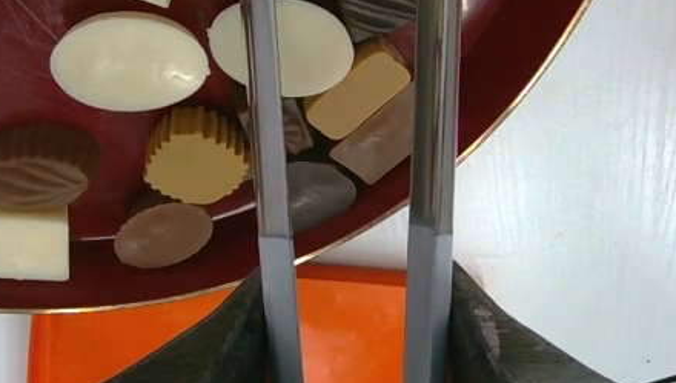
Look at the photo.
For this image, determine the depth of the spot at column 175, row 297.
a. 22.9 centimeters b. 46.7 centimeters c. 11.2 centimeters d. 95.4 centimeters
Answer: a. 22.9 centimeters
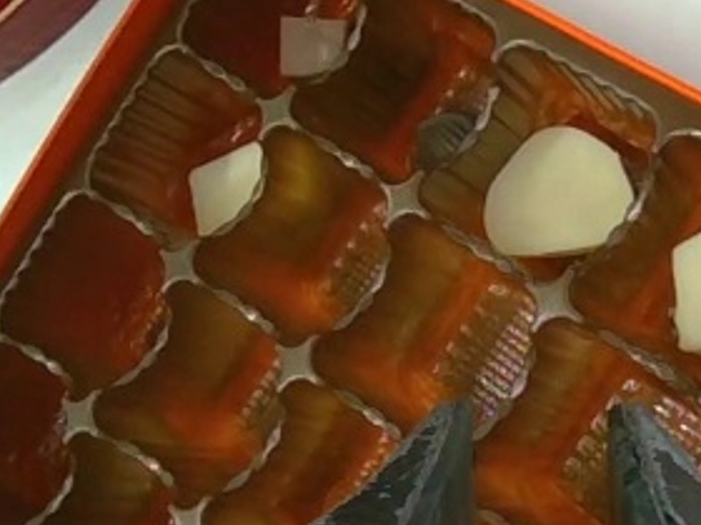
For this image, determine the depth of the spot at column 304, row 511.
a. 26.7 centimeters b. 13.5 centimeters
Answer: a. 26.7 centimeters
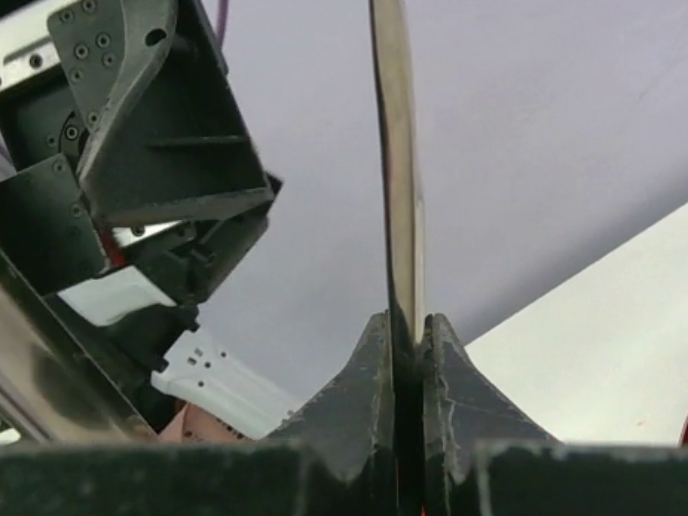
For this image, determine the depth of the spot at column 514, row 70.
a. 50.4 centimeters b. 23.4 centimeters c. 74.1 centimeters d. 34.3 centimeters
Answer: c. 74.1 centimeters
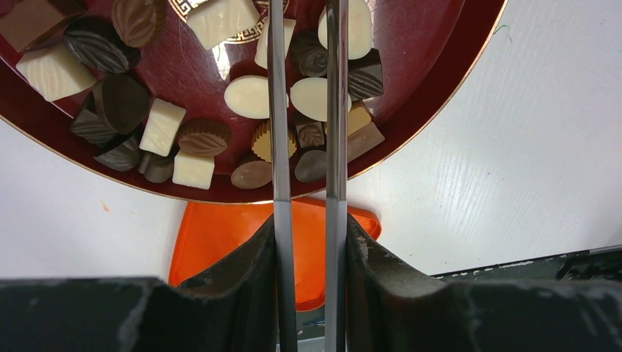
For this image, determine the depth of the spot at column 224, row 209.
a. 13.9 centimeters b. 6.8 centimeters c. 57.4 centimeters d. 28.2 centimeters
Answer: d. 28.2 centimeters
